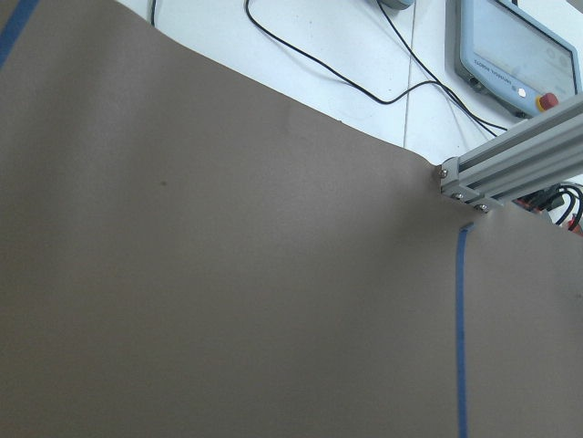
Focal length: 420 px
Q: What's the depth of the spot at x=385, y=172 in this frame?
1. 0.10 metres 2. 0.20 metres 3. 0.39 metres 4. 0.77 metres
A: 3
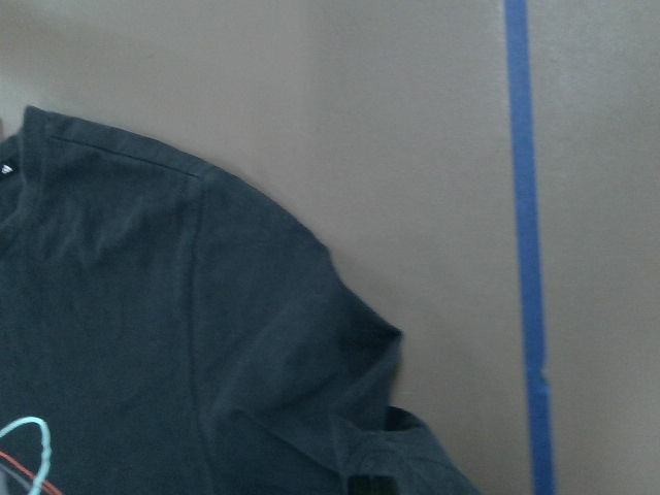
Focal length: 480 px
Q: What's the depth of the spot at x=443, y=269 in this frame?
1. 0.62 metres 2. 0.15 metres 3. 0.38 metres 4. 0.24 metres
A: 4
